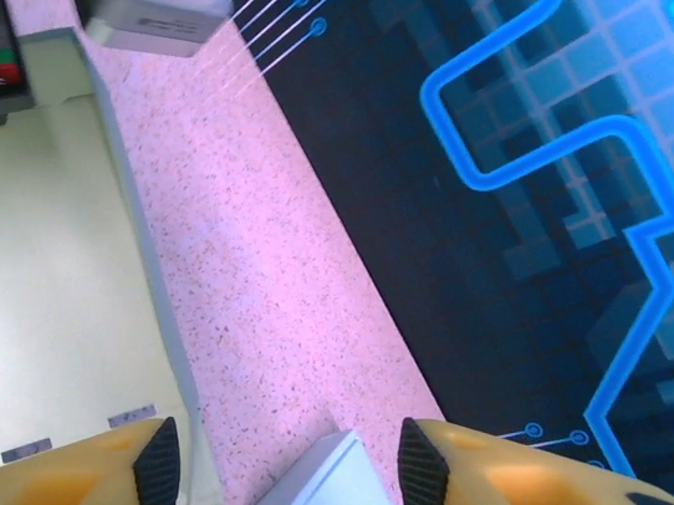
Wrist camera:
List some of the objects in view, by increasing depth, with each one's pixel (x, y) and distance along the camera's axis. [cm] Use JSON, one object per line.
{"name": "light blue box", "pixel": [639, 30], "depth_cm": 40.3}
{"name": "light blue box", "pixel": [590, 57], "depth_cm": 42.3}
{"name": "light blue box", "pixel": [550, 81], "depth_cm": 44.1}
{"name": "light blue box", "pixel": [586, 235], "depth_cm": 46.1}

